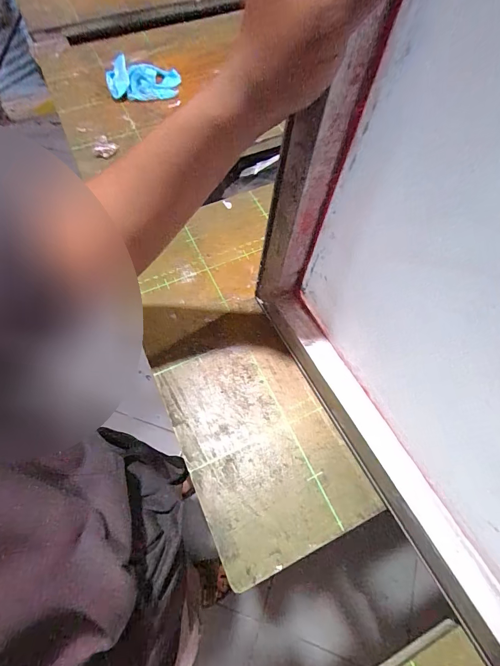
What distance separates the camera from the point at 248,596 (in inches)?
38.76

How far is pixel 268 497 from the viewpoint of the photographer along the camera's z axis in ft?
0.97

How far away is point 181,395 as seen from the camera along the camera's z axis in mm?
335

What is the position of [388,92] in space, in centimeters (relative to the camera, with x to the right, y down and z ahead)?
(7.1, -12.2, 17.4)

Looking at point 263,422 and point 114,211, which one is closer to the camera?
point 114,211

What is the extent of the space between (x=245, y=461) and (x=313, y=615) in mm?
928

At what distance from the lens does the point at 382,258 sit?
0.26 meters

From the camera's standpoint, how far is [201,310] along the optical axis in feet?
1.24

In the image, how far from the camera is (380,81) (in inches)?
6.78

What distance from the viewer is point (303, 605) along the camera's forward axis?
3.140 feet

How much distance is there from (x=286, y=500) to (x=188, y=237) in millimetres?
312

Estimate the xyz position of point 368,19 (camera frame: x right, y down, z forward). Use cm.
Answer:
(5.3, -14.0, 15.3)

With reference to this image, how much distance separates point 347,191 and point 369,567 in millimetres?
1092

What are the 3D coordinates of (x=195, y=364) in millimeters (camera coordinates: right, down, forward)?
(-55, 32, 350)

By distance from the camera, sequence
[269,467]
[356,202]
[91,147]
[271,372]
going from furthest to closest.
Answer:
[91,147], [271,372], [269,467], [356,202]

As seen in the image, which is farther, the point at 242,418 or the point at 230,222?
the point at 230,222

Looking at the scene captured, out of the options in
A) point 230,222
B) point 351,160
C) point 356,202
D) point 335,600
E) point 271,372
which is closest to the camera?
point 351,160

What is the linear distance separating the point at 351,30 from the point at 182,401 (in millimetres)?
292

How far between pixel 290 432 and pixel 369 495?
0.276 ft

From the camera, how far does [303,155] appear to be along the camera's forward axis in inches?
8.42

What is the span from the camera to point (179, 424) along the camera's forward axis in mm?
322

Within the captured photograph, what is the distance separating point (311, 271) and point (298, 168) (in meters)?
0.10
